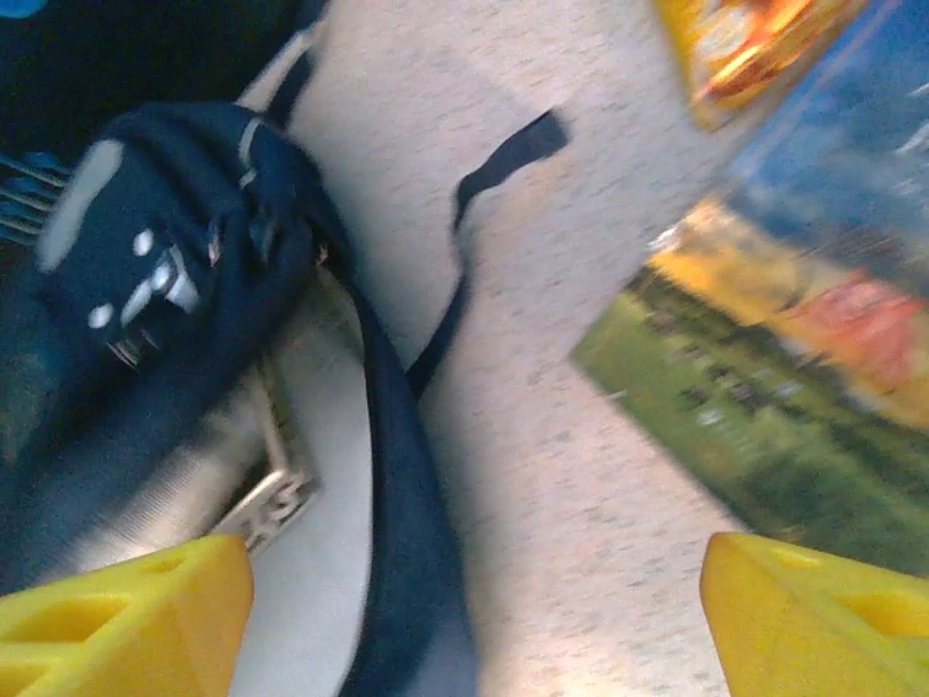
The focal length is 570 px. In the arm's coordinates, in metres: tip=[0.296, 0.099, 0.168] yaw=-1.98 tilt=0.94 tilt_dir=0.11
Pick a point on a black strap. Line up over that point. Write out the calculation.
Black strap: pixel (495, 167)
Going straight down, the gripper lands at: (705, 548)
Error right in the image ~ -0.083 m
Error up in the image ~ 0.203 m
Image right, in the arm's axes = (cos(yaw), sin(yaw)) = (cos(-1.98), sin(-1.98)) = (-0.398, -0.917)
Image up, in the arm's axes = (-sin(yaw), cos(yaw)) = (0.917, -0.398)
Move = error right * image right + error up * image up = -0.083 * (-0.398, -0.917) + 0.203 * (0.917, -0.398) = (0.219, -0.005) m
Target = tip + move = (0.296, 0.099) + (0.219, -0.005) = (0.515, 0.094) m
Length of the move = sqrt(0.219**2 + (-0.005)**2) = 0.219 m
Lined up to begin with (within 0.02 m)? 0.219 >= 0.02, so no
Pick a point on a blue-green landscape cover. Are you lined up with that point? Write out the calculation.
Blue-green landscape cover: pixel (783, 336)
Going straight down, the gripper lands at: (705, 548)
Error right in the image ~ 0.041 m
Error up in the image ~ 0.072 m
Image right, in the arm's axes = (cos(yaw), sin(yaw)) = (cos(-1.98), sin(-1.98)) = (-0.398, -0.917)
Image up, in the arm's axes = (-sin(yaw), cos(yaw)) = (0.917, -0.398)
Move = error right * image right + error up * image up = 0.041 * (-0.398, -0.917) + 0.072 * (0.917, -0.398) = (0.050, -0.066) m
Target = tip + move = (0.296, 0.099) + (0.050, -0.066) = (0.346, 0.033) m
Length of the move = sqrt(0.050**2 + (-0.066)**2) = 0.083 m
Lined up (within 0.02 m)? 0.083 >= 0.02, so no
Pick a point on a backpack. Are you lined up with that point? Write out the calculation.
Backpack: pixel (160, 262)
Going straight down, the gripper lands at: (705, 548)
Error right in the image ~ -0.242 m
Error up in the image ~ 0.151 m
Image right, in the arm's axes = (cos(yaw), sin(yaw)) = (cos(-1.98), sin(-1.98)) = (-0.398, -0.917)
Image up, in the arm's axes = (-sin(yaw), cos(yaw)) = (0.917, -0.398)
Move = error right * image right + error up * image up = -0.242 * (-0.398, -0.917) + 0.151 * (0.917, -0.398) = (0.235, 0.162) m
Target = tip + move = (0.296, 0.099) + (0.235, 0.162) = (0.531, 0.261) m
Length of the move = sqrt(0.235**2 + 0.162**2) = 0.285 m
Lined up (within 0.02 m)? 0.285 >= 0.02, so no
